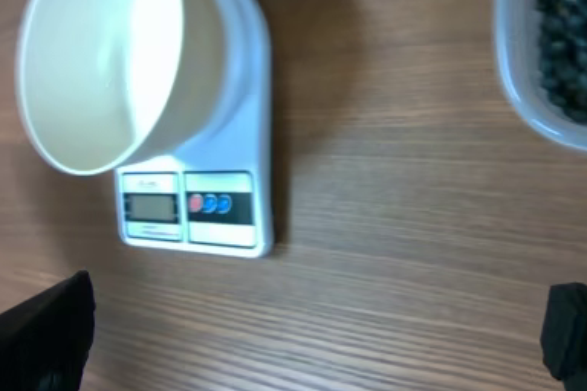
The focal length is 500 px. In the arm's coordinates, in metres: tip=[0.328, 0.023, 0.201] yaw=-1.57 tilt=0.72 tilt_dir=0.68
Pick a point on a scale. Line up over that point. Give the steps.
Scale: at (194, 194)
Going straight down, the gripper lands at: (510, 222)
Error right in the image ≈ -0.223 m
Error up in the image ≈ 0.011 m
Image right, in the arm's axes = (cos(yaw), sin(yaw)) = (cos(-1.57), sin(-1.57)) = (0.001, -1.000)
Image up, in the arm's axes = (-sin(yaw), cos(yaw)) = (1.000, 0.001)
Move = error right × image right + error up × image up = -0.223 × (0.001, -1.000) + 0.011 × (1.000, 0.001) = (0.011, 0.223) m
Target = tip + move = (0.328, 0.023) + (0.011, 0.223) = (0.339, 0.246) m
Distance to move = √(0.011² + 0.223²) = 0.223 m
Already lined up (within 0.02 m)? 0.223 ≥ 0.02, so no
